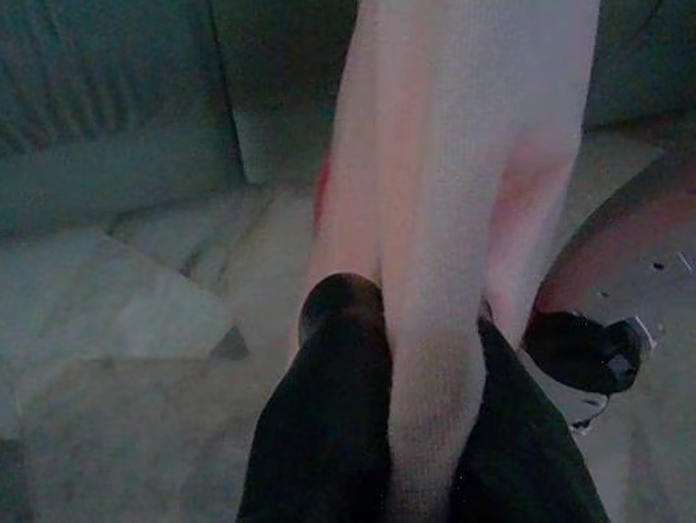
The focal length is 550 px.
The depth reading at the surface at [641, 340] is 0.38 meters.
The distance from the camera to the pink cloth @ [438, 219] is 0.06 meters.
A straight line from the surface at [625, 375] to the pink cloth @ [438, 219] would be 0.37 meters long.
